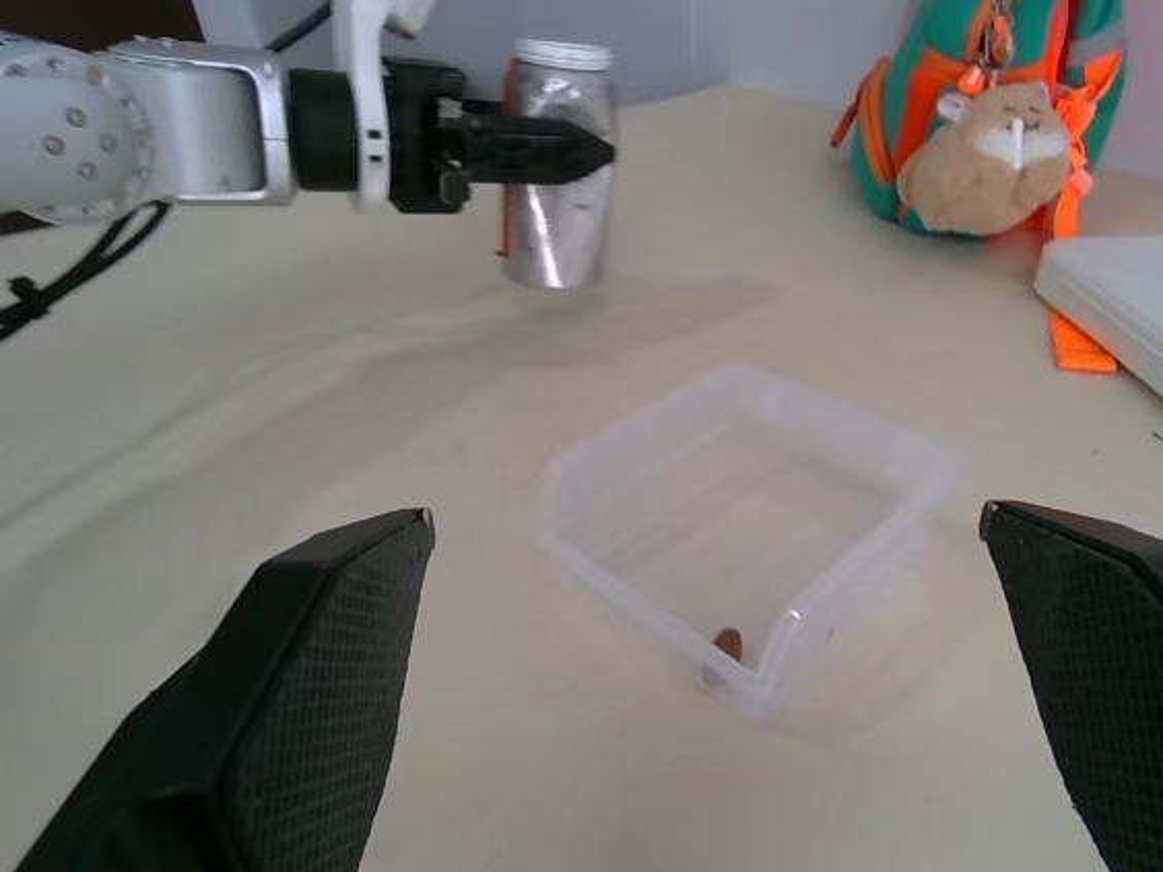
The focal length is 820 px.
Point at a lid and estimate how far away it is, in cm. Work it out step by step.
Pixel: (543, 54)
Edges: (516, 50), (611, 60)
Apparent size = sqrt((611 - 516)**2 + (60 - 50)**2) = 96 px
Real size ~ 4.1 cm
Depth = focal length * real size / apparent size = 820 * 4.1 / 96 = 35.0 cm
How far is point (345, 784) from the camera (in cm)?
7.2
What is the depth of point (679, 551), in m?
0.283
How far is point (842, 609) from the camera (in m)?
0.243
